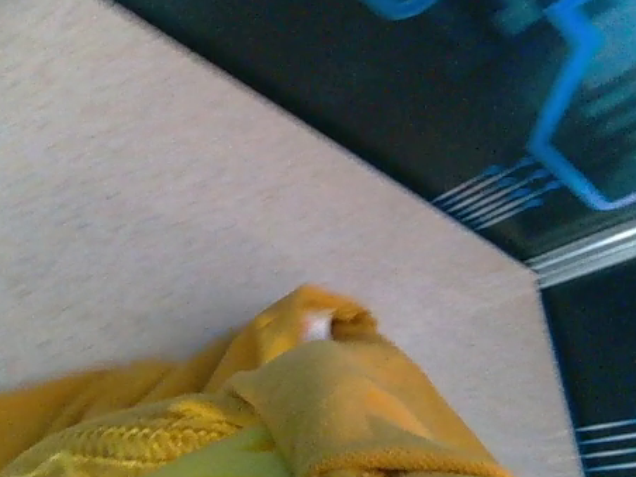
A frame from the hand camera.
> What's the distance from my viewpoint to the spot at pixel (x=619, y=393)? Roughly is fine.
about 785 mm
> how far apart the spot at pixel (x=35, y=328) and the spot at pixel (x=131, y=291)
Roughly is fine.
about 68 mm
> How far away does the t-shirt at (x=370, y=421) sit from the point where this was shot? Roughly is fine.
about 77 mm
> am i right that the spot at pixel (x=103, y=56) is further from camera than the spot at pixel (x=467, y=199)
no
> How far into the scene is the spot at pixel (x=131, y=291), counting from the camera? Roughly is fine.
about 364 mm
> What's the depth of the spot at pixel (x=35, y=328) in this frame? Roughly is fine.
about 310 mm
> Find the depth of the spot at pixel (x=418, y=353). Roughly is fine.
about 579 mm
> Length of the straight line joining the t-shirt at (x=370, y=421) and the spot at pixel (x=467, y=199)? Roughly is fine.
about 712 mm
